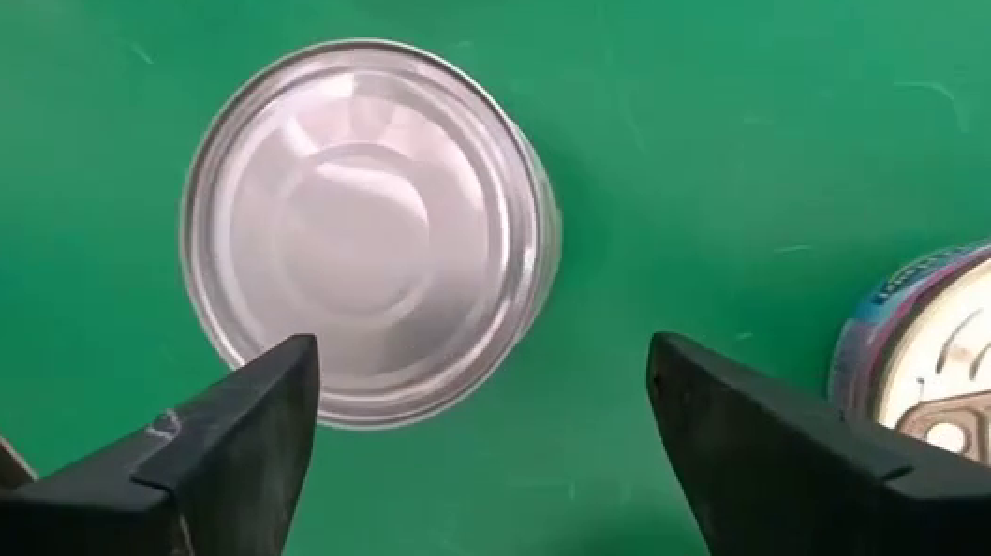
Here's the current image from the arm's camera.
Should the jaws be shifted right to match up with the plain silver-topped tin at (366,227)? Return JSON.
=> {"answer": false}
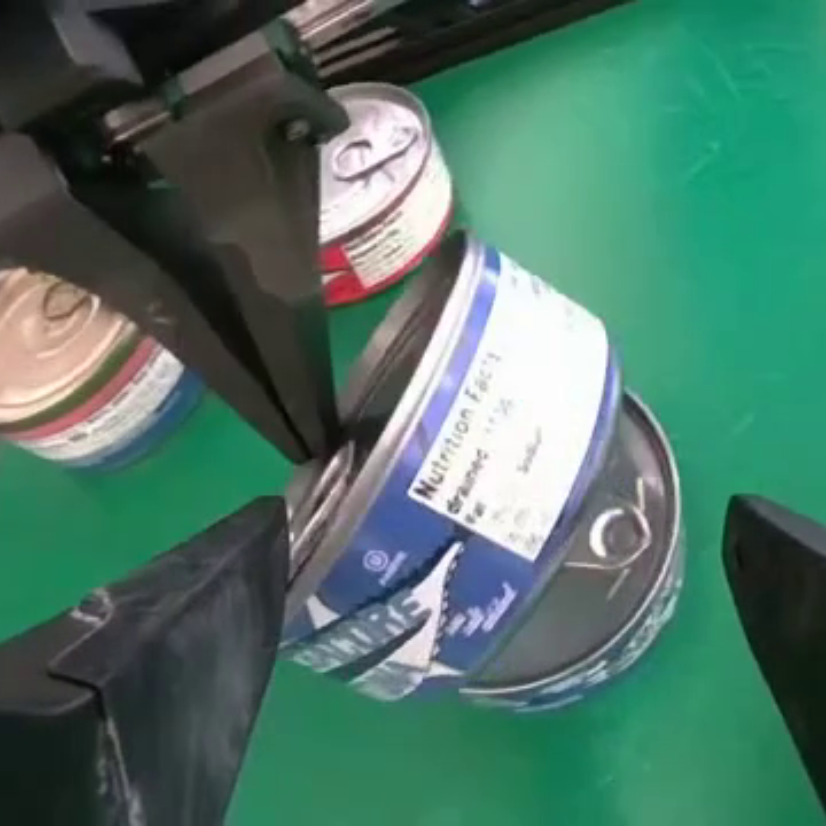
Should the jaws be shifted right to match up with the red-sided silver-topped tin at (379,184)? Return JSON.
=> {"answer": false}
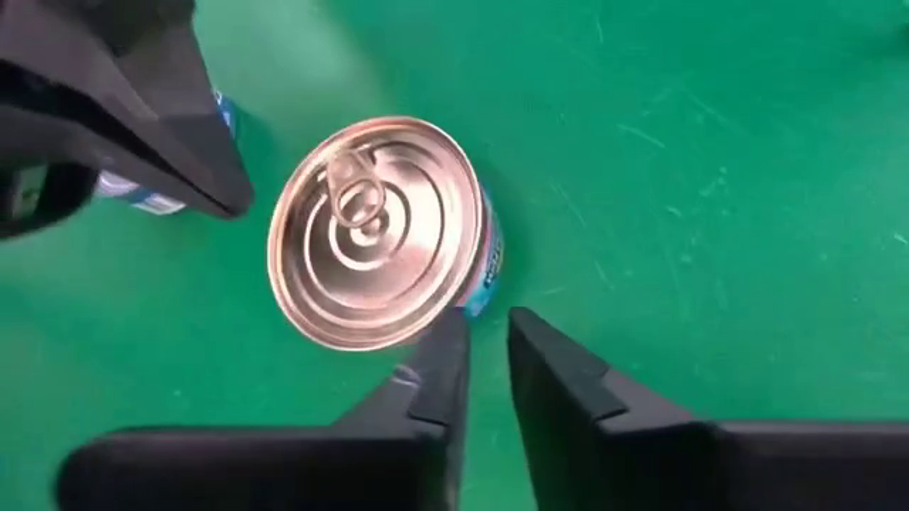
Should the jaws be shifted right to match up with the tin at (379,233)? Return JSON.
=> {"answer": false}
